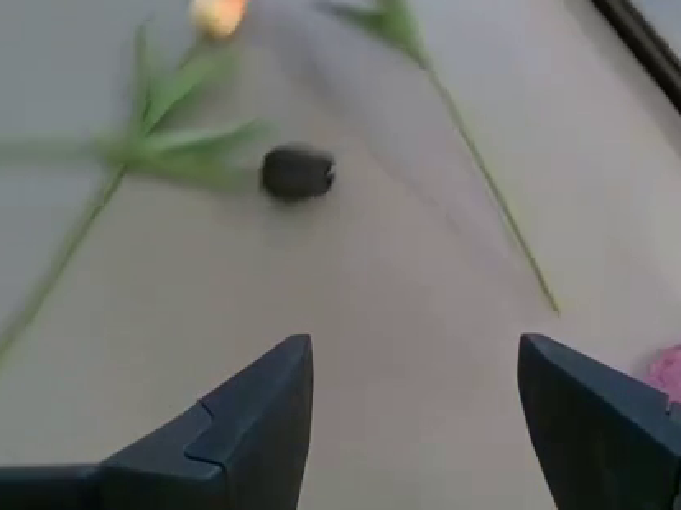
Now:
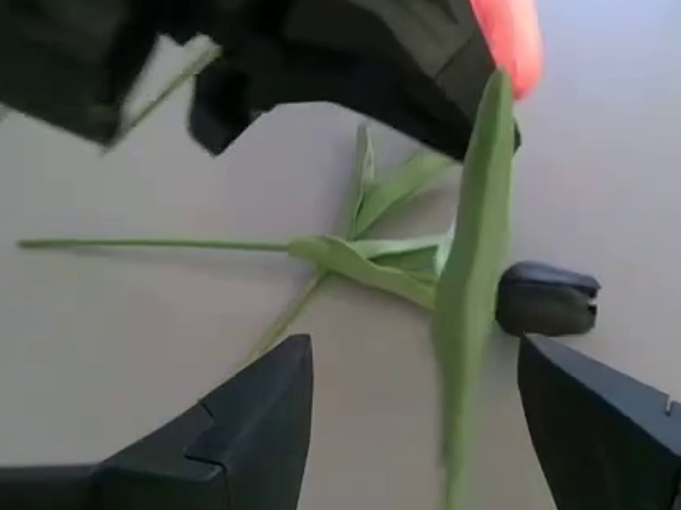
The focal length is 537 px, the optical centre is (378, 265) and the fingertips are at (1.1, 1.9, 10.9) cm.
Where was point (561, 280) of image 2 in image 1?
[308, 157]
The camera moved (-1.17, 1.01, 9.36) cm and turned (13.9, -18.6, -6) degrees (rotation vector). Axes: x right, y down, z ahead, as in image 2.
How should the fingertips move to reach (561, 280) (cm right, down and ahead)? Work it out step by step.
Same point in image 1: (308, 157)
Lens distortion: small
With the camera's turn undone = (308, 157) rotated by (-13.9, 18.6, 6) degrees = (489, 292)
Shift in x = 489 - 561 = -72 px
Pixels from centre = 489 - 378 = 111 px
Depth = (focal length * move right - pixels from centre * move ahead) / shift = (537 * (-1.17) - 111 * 9.36) / (-72) = (-628.29 - 1038.96) / (-72) = -1667.25 / (-72) = 23.2 cm
Right of the camera = (x - centre x) * depth / focal length = (561 - 378) * 23.2 / 537 = 7.9 cm
Down from the camera = (y - centre y) * depth / focal length = (280 - 265) * 23.2 / 537 = 0.6 cm
Offset = (right, down, depth) - fingertips = (7.9, 0.6, 23.2) - (1.1, 1.9, 10.9) = (6.8, -1.3, 12.3) cm
Between the fingers? no
